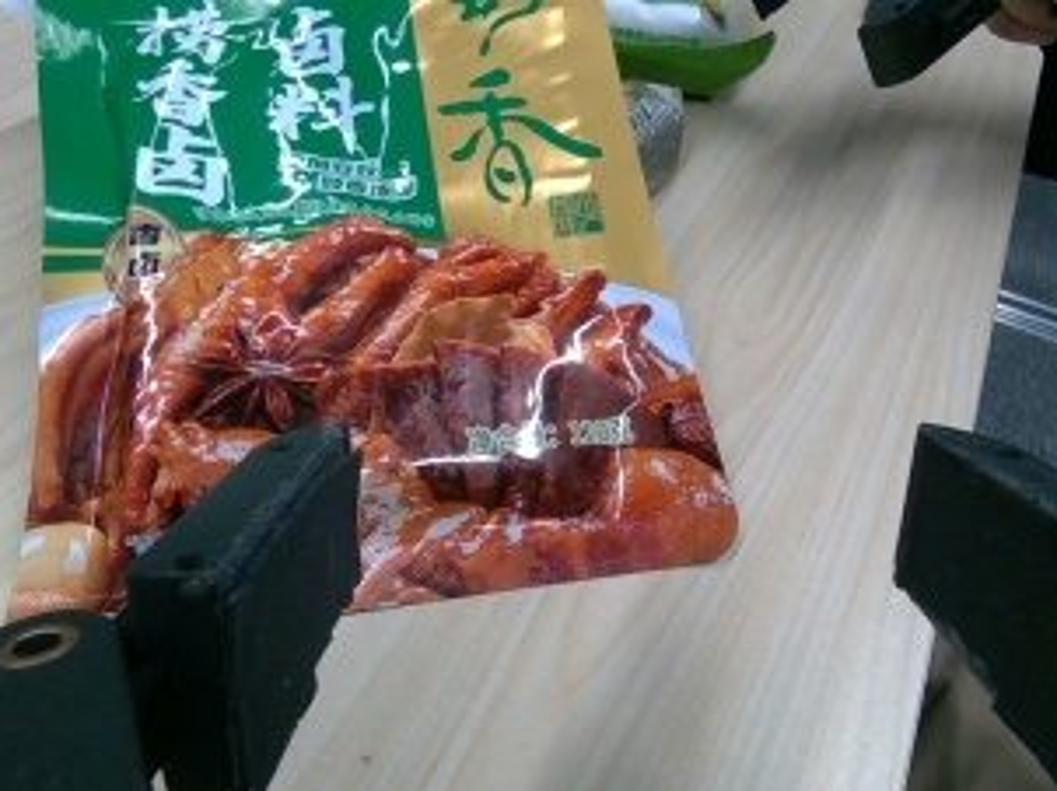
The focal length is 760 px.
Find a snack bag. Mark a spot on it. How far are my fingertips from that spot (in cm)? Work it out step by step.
Where the fingertips would meet: at (628, 470), depth: about 11.4 cm
Snack bag: at (355, 246), depth: about 19.6 cm
Ahead = object depth - fingertip depth = 19.6 - 11.4 = 8.2 cm
Right of the fingertips: about -6.4 cm
Down from the fingertips: about -5.2 cm
Distance = sqrt(ahead^2 + right^2 + down^2) = sqrt(8.2^2 + (-6.4)^2 + (-5.2)^2) = 11.6 cm
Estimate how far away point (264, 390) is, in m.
0.178
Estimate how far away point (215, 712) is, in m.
0.066
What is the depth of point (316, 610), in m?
0.083
